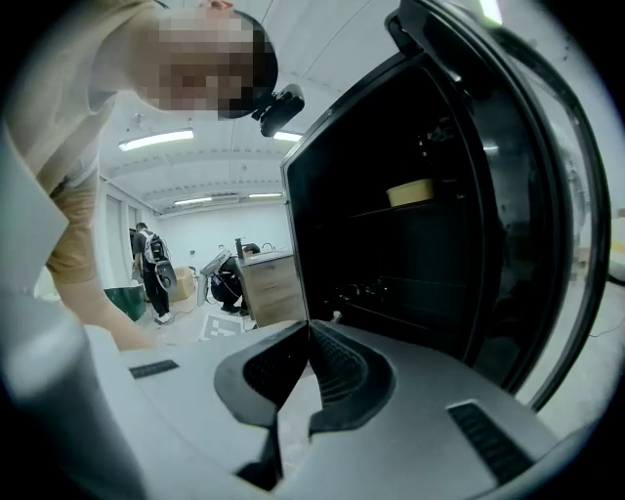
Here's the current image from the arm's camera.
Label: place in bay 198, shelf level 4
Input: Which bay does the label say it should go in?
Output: Bay 198
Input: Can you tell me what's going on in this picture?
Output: A person with a blurred face and a device strapped to their head leans beside a dark open cabinet, seen past a gripper's jaws, with other people in a white room behind.
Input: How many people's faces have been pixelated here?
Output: One face has been pixelated.
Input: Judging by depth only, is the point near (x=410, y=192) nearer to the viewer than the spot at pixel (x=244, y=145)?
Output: Yes
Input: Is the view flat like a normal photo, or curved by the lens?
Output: Curved, like a fisheye view
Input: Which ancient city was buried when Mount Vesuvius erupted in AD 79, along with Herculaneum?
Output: Pompeii was buried in that eruption.
